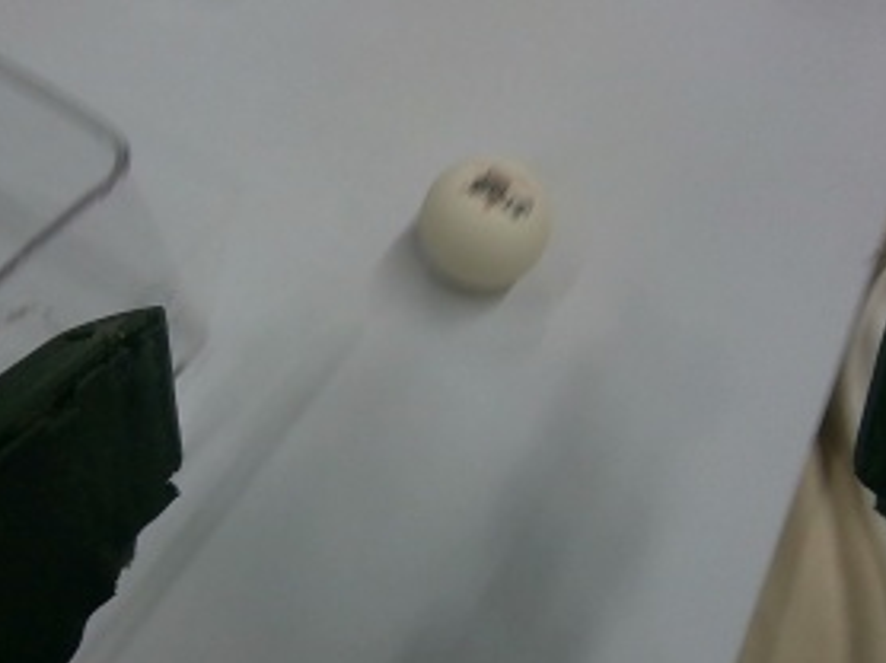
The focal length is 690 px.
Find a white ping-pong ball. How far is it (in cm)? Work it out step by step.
Pixel: (482, 224)
Endpoints: (436, 270), (531, 176)
Apparent size = √((531 - 436)² + (270 - 176)²) = 134 px
Physical size ≈ 4.0 cm
Distance from the camera = focal length × physical size / apparent size = 690 × 4.0 / 134 = 20.6 cm
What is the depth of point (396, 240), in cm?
23.5
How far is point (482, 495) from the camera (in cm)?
19.5
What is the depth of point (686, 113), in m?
0.27
